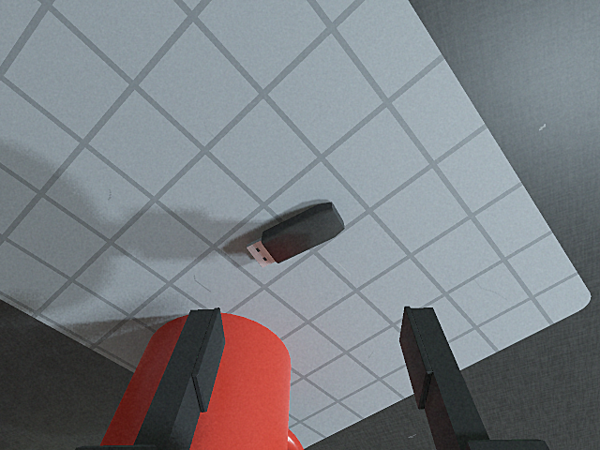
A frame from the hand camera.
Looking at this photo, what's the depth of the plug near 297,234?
6.6 in
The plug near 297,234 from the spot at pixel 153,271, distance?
3.2 in
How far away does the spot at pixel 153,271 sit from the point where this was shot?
7.6 in
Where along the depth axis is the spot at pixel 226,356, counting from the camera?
7.2 in
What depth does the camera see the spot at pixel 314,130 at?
6.0 in
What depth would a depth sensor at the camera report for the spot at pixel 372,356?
8.9 in
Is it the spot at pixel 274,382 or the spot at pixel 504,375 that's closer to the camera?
the spot at pixel 274,382
